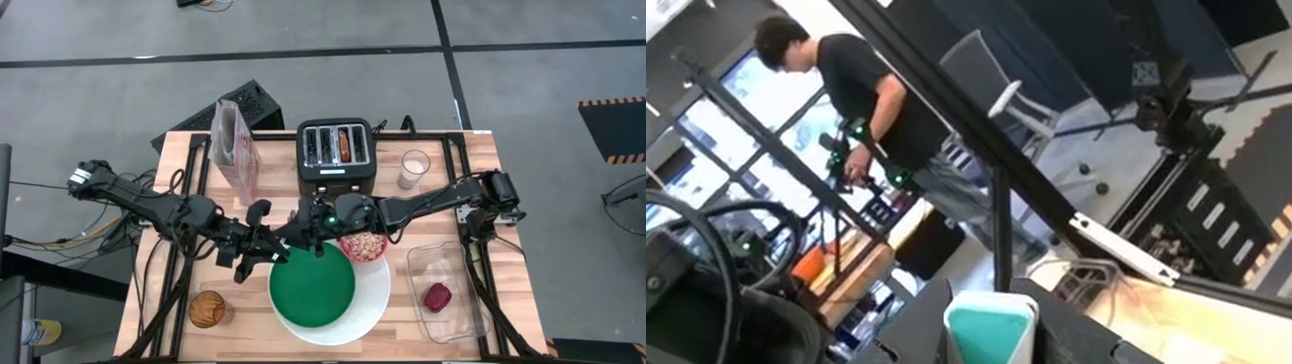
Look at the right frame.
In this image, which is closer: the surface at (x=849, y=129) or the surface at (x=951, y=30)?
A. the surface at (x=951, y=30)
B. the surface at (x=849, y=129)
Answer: B.
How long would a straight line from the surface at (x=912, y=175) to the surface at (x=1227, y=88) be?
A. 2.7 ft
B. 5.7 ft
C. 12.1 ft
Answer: B.
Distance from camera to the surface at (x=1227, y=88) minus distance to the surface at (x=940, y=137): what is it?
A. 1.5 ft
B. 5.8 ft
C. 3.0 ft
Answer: A.
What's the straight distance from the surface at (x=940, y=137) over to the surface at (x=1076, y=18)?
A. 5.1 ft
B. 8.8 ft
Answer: A.
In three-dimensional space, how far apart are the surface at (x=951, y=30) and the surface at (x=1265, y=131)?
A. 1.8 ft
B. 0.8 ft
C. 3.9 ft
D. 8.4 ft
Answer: D.
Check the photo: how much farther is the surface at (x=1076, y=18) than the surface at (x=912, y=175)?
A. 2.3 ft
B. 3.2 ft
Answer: B.
